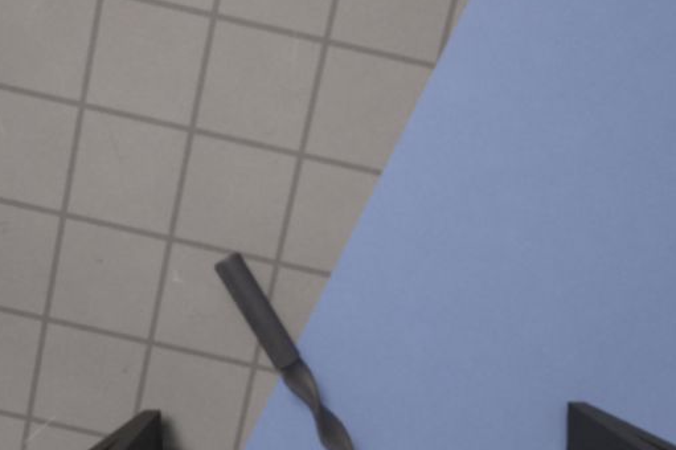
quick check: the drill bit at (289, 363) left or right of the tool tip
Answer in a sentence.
The drill bit at (289, 363) lies to the gripper's left.
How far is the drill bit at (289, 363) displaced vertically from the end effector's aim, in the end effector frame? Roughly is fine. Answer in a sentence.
On the wrist cam picture, the drill bit at (289, 363) is away from where the fingers aim, vertically, by 2 centimetres up.
